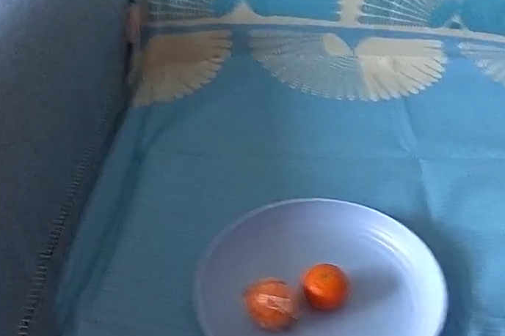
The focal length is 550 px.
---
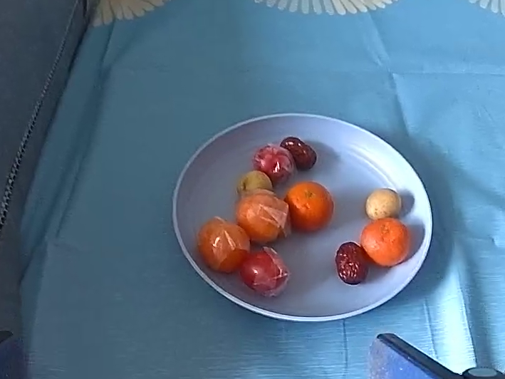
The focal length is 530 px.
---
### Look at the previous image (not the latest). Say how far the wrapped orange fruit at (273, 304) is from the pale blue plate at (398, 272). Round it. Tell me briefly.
Around 5 inches, point to point.

